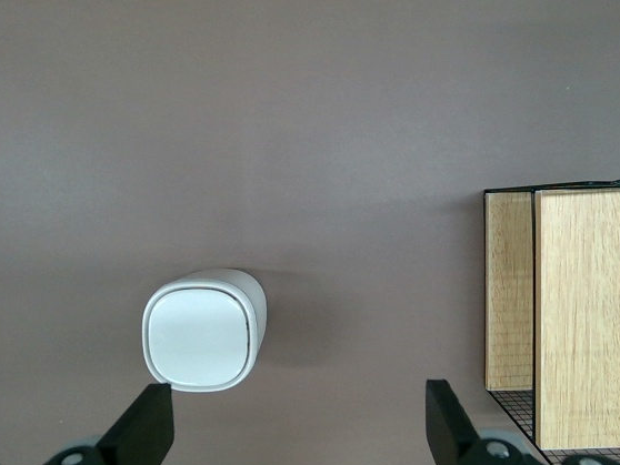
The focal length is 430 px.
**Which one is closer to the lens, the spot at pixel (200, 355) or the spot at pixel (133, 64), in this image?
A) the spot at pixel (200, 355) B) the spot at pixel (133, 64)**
A

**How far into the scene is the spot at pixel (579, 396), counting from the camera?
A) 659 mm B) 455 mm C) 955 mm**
B

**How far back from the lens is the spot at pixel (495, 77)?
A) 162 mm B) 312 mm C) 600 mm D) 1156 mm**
C

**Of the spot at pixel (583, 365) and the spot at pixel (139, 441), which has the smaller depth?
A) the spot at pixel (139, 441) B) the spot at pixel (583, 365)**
A

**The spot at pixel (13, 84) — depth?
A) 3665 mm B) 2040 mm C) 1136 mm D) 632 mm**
D

